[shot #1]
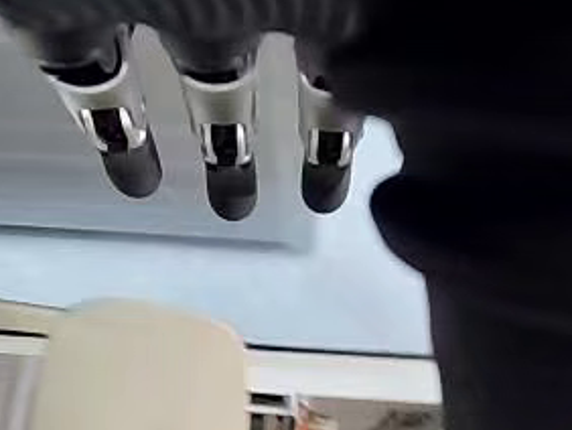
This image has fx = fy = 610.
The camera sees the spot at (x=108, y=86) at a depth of 151 mm.
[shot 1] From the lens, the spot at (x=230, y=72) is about 148 mm away.
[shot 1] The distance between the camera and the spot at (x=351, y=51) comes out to 65 mm.
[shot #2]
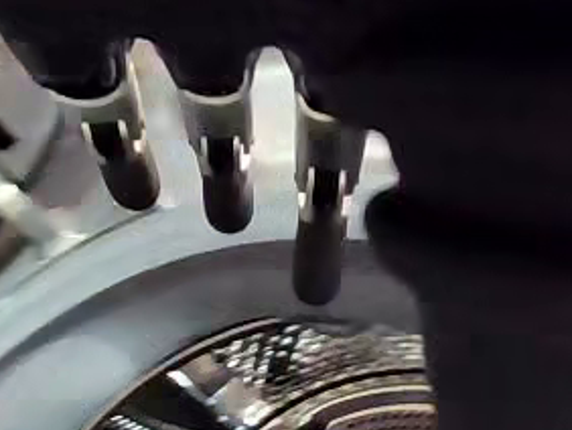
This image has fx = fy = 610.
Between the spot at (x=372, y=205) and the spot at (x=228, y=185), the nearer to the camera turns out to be the spot at (x=372, y=205).
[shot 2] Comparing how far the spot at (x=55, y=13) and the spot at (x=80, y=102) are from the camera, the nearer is the spot at (x=55, y=13).
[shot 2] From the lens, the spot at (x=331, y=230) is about 163 mm away.
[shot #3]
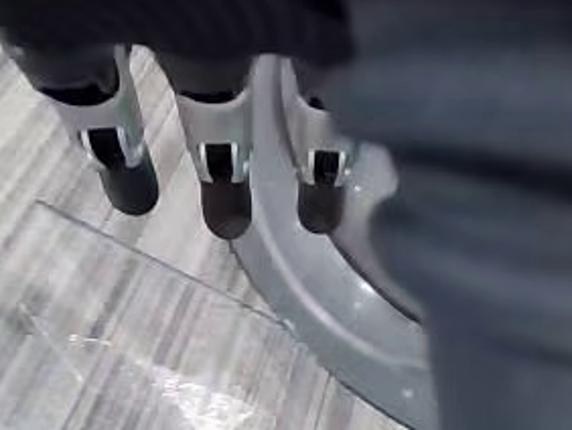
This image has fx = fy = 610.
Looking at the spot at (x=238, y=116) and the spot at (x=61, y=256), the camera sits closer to the spot at (x=238, y=116).
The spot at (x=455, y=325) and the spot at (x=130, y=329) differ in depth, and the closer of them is the spot at (x=455, y=325).
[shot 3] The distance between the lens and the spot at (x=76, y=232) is 662 mm.
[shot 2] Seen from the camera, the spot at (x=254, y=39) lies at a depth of 89 mm.
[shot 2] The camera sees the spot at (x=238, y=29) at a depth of 86 mm.
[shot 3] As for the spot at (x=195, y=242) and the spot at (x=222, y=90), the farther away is the spot at (x=195, y=242).
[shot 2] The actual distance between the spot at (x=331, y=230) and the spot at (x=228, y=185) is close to 31 mm.
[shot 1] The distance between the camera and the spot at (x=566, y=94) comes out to 52 mm.
